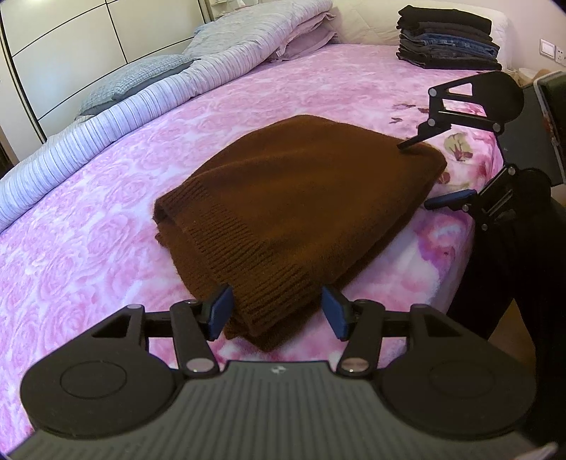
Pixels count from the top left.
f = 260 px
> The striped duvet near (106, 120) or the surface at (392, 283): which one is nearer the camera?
The surface at (392, 283).
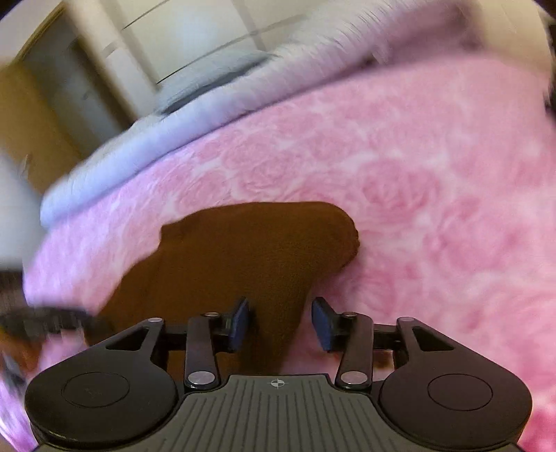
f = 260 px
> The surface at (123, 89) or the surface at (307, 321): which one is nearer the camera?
The surface at (307, 321).
